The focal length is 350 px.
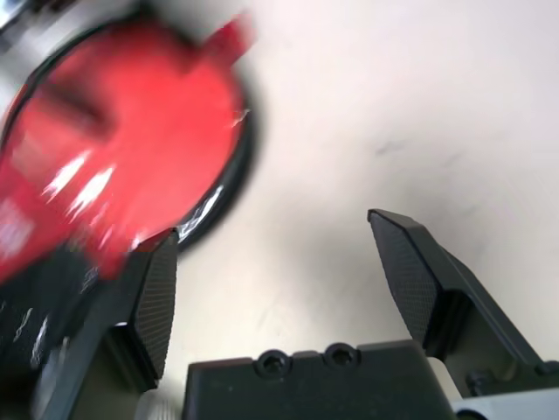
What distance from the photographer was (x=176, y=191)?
27.0cm

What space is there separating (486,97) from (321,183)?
0.444ft

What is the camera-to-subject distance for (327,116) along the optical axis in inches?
10.55

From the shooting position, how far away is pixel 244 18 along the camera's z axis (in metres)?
0.276

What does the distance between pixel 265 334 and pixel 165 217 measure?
11.9 cm

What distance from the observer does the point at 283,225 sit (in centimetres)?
27.2

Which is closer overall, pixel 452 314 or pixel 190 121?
pixel 452 314

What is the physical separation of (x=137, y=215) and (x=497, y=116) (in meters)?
0.281

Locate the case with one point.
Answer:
[106, 174]

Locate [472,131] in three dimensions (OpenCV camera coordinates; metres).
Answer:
(0.146, -0.058, 0.252)

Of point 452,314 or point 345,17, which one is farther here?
point 345,17

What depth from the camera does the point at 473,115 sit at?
251 millimetres

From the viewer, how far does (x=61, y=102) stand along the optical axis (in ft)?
0.914

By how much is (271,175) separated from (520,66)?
0.648 ft

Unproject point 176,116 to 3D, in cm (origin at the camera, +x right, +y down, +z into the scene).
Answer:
(-7.8, -7.4, 27.4)

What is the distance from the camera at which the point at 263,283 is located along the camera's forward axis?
269 millimetres

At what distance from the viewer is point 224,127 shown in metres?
0.272
